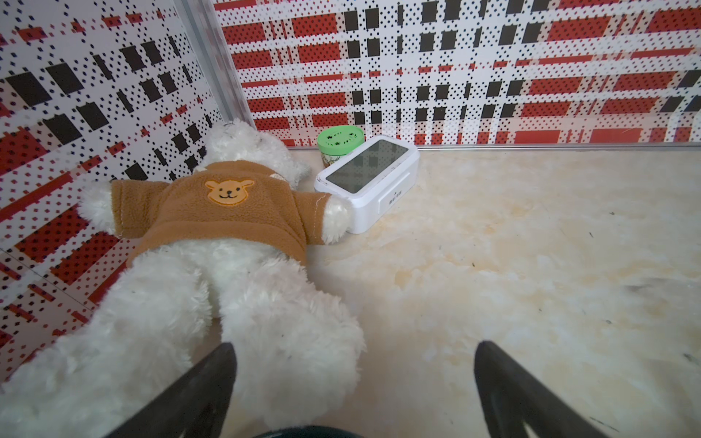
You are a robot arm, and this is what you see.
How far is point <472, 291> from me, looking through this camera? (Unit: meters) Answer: Looks like 0.226 meters.
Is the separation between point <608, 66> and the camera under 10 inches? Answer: No.
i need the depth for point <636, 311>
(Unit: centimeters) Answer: The depth is 19.4 centimeters.
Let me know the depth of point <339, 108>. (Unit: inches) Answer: I'd say 17.8 inches.
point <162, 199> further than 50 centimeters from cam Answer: No.
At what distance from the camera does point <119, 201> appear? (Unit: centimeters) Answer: The camera is 21.2 centimeters from point <119, 201>.
